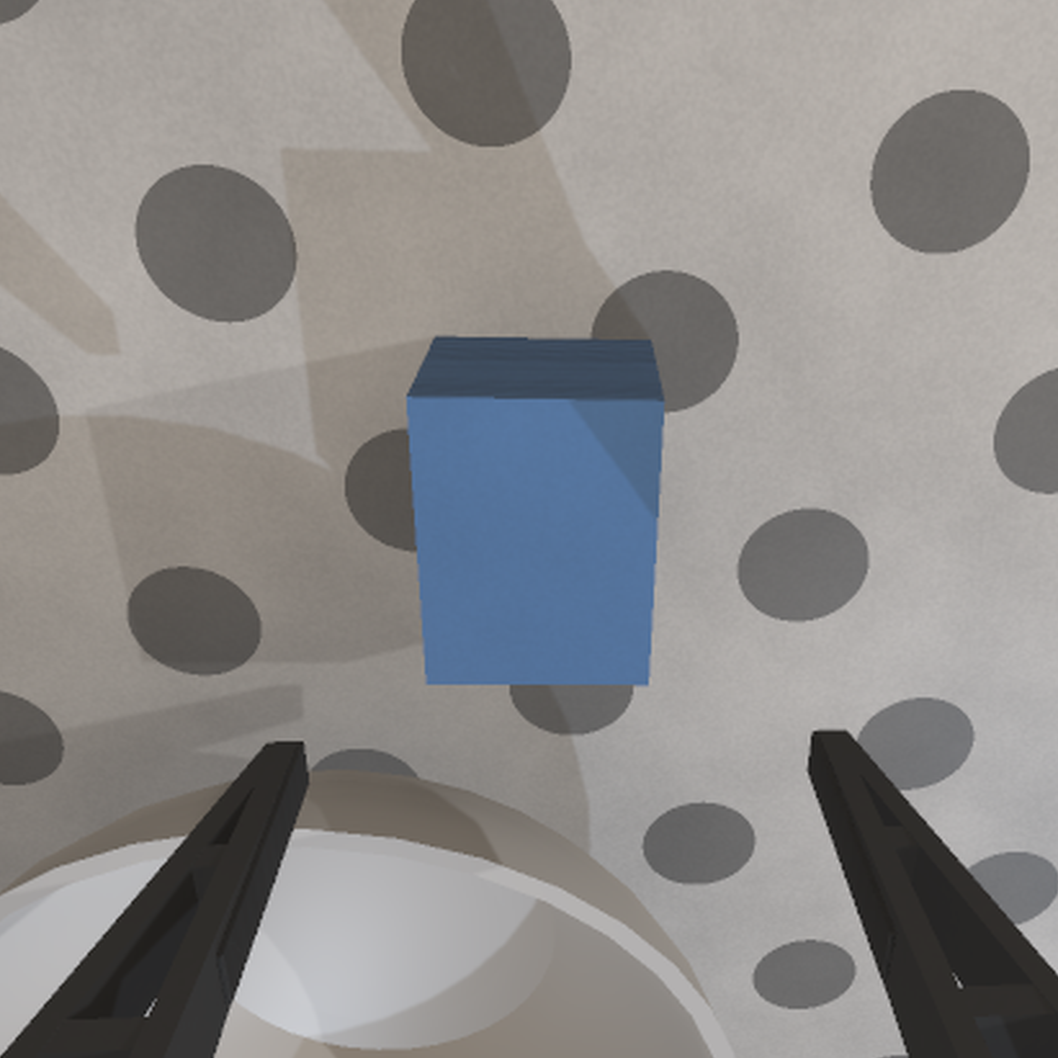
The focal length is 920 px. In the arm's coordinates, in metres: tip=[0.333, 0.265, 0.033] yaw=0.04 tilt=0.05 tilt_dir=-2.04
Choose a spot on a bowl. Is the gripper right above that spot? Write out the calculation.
Bowl: at (351, 946)
Going straight down, the gripper lands at: (564, 676)
Offset right in the image ≈ -0.039 m
Offset up in the image ≈ -0.075 m
Image right, in the arm's axes = (cos(yaw), sin(yaw)) = (cos(0.04), sin(0.04)) = (0.999, 0.040)
Image up, in the arm's axes = (-sin(yaw), cos(yaw)) = (-0.040, 0.999)
Move = offset right * image right + offset up * image up = -0.039 * (0.999, 0.040) + (-0.075) * (-0.040, 0.999) = (-0.036, -0.076) m
New position = tip + move = (0.333, 0.265) + (-0.036, -0.076) = (0.297, 0.189) m
Length of the move = sqrt((-0.036)^2 + (-0.076)^2) = 0.084 m
Lined up (within 0.02 m)? 0.084 >= 0.02, so no
